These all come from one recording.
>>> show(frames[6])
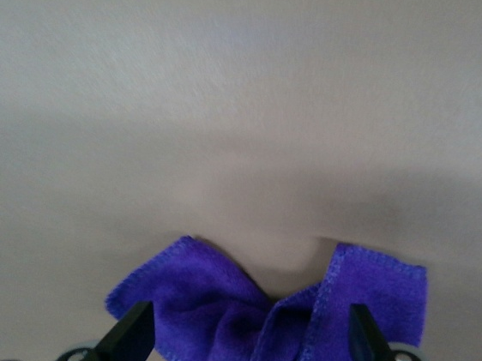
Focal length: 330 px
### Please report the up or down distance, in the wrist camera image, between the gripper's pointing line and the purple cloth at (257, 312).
About 0.4 centimeters down.

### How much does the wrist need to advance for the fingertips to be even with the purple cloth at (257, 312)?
Around 0.5 centimeters to go.

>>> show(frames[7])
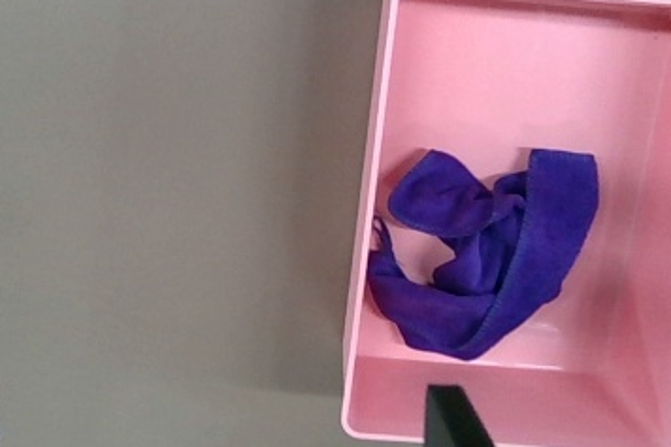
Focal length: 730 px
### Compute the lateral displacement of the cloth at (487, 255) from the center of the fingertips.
Just about 17.9 centimeters to the right.

